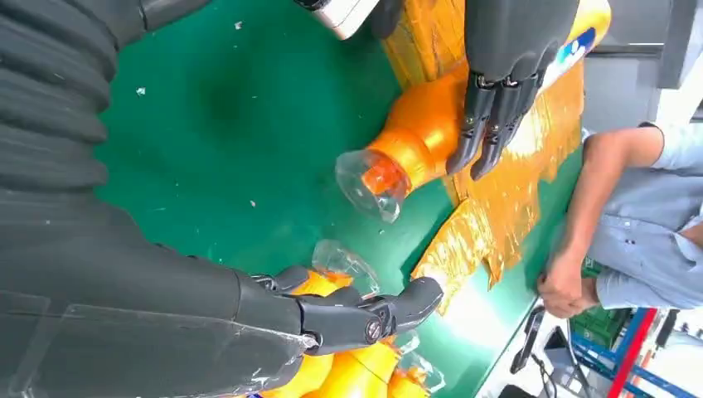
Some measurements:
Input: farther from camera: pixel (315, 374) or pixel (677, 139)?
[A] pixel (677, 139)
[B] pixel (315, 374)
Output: A
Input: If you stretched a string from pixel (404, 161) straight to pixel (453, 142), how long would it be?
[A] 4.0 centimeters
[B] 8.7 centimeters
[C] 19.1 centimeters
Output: A
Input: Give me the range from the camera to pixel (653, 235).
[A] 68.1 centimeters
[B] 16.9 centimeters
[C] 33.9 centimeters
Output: A
